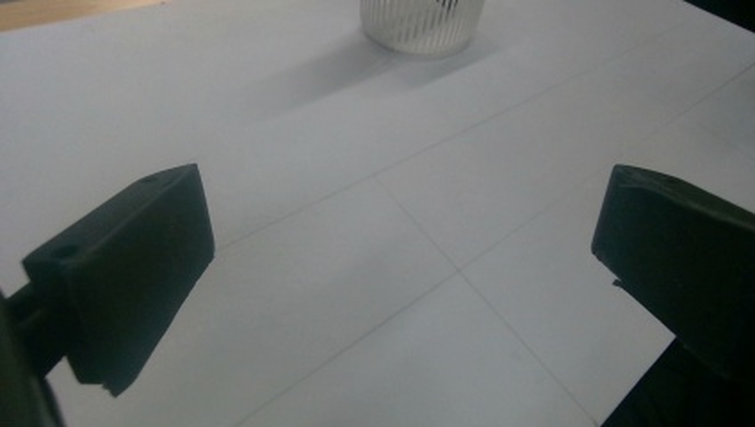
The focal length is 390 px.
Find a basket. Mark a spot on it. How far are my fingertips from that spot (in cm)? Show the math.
Where the fingertips would meet: at (394, 196), depth ~ 10.8 cm
Basket: at (424, 22), depth ~ 34.5 cm
Ahead = object depth - fingertip depth = 34.5 - 10.8 = 23.7 cm
Right of the fingertips ~ 3.7 cm
Down from the fingertips ~ -16.7 cm
Total distance = sqrt(ahead**2 + right**2 + down**2) = sqrt(23.7**2 + 3.7**2 + (-16.7)**2) = 29.2 cm
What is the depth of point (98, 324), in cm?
5.6
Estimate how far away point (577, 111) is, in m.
0.35
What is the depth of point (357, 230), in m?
0.25
